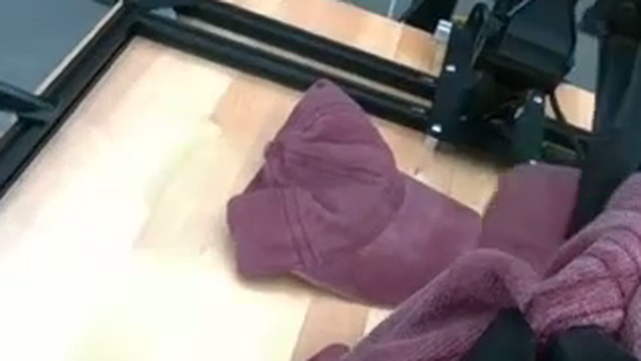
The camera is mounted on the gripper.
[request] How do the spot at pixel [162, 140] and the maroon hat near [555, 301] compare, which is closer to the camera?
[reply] The maroon hat near [555, 301].
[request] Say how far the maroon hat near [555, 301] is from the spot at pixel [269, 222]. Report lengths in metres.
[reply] 0.429 metres.
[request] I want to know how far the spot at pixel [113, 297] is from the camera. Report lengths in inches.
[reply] 19.8 inches.
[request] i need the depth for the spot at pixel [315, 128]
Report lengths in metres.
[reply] 0.581 metres.
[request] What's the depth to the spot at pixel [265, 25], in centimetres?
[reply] 72.4 centimetres.
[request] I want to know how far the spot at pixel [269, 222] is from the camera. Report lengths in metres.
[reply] 0.526 metres.
